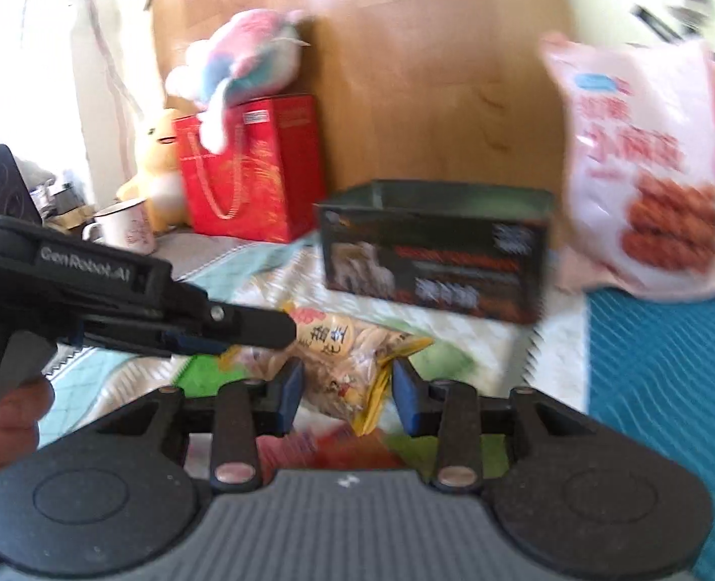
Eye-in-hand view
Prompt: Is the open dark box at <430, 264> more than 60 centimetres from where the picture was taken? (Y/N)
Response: N.

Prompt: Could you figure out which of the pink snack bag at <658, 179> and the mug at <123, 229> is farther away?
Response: The mug.

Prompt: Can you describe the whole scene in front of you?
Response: A small, shiny wrapped packet with yellow edges is between the gripper's jaws, above a table with other colourful items. Behind it are an open dark box, a red gift bag with a plush toy on it, a white mug, a yellow plush toy and a large pink and white snack bag. A wooden panel stands in the background, and part of a hand shows at the left edge.

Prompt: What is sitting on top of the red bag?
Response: A pink, white and blue plush toy is on top of the red bag.

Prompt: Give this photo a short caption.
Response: Gripper holding a small snack packet

